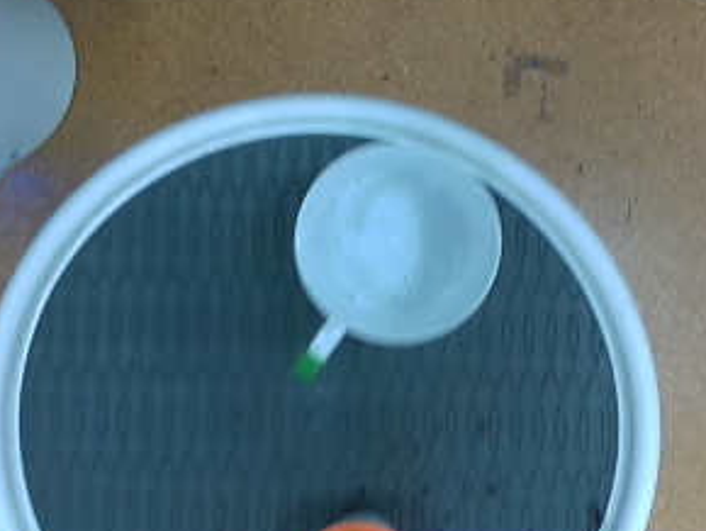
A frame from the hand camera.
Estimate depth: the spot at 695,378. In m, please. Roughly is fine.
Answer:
0.51 meters
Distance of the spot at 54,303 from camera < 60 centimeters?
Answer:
Yes
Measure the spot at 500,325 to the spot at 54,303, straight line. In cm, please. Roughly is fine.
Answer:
20 centimeters
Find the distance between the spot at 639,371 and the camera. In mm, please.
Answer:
328 millimeters
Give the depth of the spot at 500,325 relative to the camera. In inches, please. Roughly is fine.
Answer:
13 inches
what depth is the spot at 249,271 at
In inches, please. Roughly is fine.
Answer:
14 inches
